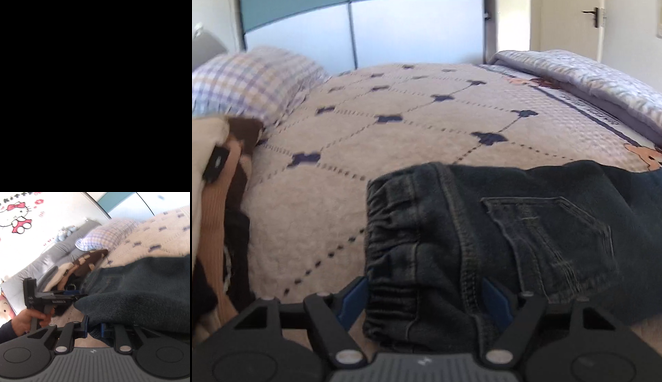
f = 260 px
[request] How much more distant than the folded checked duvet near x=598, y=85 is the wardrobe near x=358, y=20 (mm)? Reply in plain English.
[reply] 717 mm behind.
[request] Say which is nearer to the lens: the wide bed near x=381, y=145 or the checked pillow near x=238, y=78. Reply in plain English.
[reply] That's the wide bed.
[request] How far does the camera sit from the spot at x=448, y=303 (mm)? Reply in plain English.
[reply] Approximately 138 mm.
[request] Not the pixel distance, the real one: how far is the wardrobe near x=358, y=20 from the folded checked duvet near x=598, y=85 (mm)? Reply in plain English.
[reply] Close to 1387 mm.
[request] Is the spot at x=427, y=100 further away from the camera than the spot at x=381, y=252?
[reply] yes
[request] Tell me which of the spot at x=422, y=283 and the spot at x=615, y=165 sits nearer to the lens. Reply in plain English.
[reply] The spot at x=422, y=283 is closer.
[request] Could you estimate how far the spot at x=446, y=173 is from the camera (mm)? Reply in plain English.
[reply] I'd say 206 mm.
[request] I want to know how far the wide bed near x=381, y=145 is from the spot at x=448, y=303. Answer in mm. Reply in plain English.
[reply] They're about 315 mm apart.
